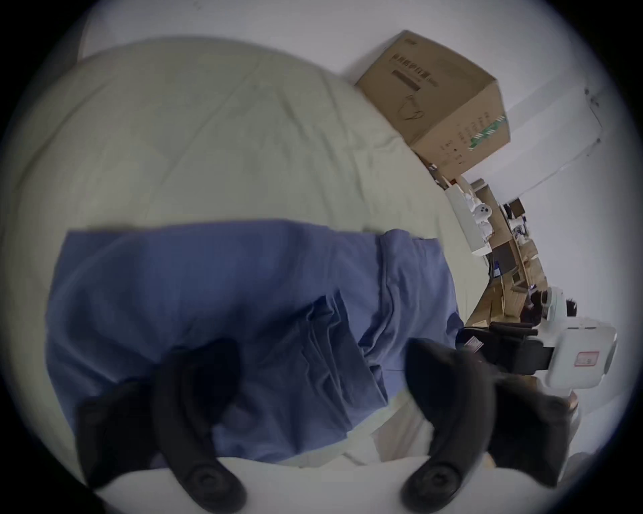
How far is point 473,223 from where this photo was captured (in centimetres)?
55.5

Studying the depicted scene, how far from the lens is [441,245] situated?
0.357 meters

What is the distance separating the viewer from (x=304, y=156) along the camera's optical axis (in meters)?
0.211

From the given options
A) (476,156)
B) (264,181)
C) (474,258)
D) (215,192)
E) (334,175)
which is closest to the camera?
(215,192)

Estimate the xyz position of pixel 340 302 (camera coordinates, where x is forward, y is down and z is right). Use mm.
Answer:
(145, 35, 15)

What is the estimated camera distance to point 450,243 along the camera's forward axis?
0.405 metres

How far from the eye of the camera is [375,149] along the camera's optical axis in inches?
13.86

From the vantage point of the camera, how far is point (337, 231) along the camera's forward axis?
177 mm

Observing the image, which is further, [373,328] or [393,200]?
[393,200]

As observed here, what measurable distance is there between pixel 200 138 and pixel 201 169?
47mm

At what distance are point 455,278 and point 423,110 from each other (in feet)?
2.168

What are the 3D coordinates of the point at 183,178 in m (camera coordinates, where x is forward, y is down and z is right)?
(0.121, -0.065, -0.113)

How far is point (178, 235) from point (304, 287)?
97 mm

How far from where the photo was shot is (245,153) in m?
0.165

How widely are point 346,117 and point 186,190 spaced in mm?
394

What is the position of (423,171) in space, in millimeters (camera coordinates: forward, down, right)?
(545, -292, 344)

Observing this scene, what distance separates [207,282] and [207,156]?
0.120 m

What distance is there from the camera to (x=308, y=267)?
5.63 inches

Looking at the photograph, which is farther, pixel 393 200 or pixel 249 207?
pixel 393 200

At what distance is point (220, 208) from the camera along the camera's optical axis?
0.432 ft

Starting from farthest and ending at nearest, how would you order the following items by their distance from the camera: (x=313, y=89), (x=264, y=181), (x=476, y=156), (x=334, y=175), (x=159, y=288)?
(x=476, y=156) > (x=313, y=89) > (x=334, y=175) > (x=264, y=181) > (x=159, y=288)

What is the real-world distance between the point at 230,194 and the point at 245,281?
77 mm
